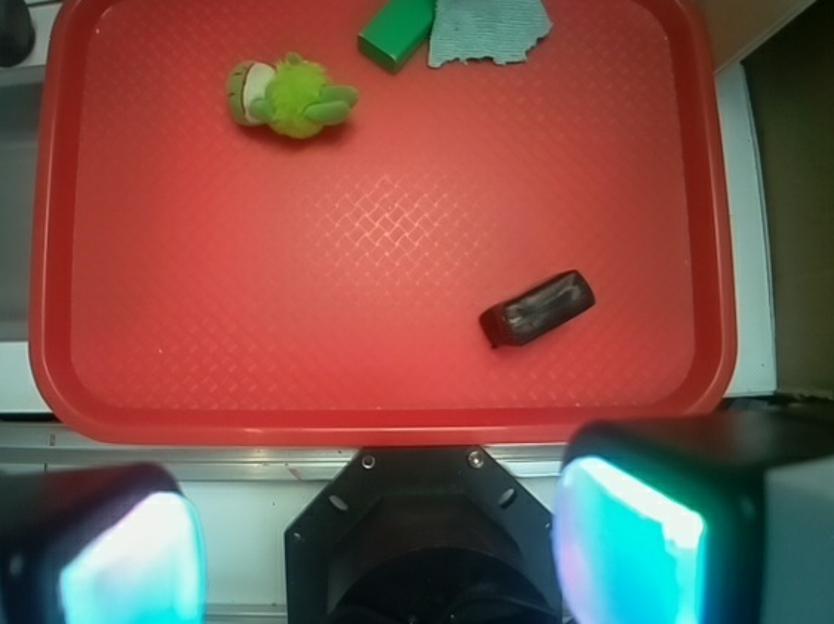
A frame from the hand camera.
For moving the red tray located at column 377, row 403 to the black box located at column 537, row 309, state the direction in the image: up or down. up
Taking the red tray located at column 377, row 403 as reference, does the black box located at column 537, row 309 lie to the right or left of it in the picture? right
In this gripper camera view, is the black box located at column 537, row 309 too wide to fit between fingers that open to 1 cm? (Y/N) Y.
